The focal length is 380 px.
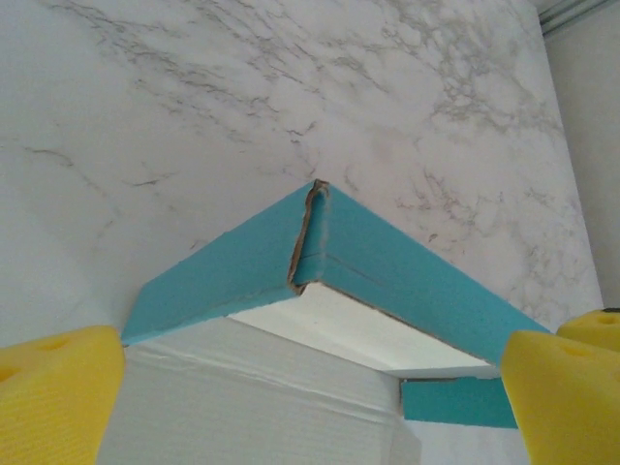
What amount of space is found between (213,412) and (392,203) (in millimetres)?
202

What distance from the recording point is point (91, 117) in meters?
0.183

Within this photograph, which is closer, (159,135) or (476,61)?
(159,135)

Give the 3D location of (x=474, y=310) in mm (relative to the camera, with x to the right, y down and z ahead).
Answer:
(57, 27, 129)

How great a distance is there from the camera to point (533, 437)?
8.3 cm

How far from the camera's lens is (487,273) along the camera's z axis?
0.383 metres

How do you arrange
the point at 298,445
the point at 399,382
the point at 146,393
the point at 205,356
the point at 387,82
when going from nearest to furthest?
the point at 146,393 < the point at 205,356 < the point at 298,445 < the point at 399,382 < the point at 387,82

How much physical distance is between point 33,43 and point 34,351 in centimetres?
16.4

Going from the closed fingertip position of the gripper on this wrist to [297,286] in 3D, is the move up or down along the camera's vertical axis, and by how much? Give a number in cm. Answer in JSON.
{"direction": "up", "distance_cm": 1.8}

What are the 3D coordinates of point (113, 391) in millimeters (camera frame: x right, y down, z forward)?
(-48, 39, 92)

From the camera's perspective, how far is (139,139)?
195mm

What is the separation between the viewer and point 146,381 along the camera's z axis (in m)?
0.176

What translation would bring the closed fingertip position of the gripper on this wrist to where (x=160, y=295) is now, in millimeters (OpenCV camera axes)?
(-60, -4, 56)

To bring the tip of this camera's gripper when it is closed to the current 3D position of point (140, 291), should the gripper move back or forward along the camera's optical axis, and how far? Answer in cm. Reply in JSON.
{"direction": "forward", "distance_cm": 8.6}

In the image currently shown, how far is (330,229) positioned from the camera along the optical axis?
0.276ft

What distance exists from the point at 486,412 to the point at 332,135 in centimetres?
20.7

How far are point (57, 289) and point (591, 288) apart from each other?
2.178 feet

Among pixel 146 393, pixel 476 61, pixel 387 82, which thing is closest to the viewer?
pixel 146 393

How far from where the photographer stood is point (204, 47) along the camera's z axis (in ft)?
0.752

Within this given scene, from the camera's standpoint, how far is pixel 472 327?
0.411 ft

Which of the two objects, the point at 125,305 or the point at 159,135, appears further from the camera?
the point at 159,135

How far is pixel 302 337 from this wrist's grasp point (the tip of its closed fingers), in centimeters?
11.8

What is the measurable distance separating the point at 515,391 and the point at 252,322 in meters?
0.143

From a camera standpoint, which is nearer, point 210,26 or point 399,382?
point 210,26

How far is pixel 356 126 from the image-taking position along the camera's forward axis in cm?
30.1

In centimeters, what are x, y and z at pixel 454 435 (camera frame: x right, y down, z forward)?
(11.9, 16.6, 30.5)
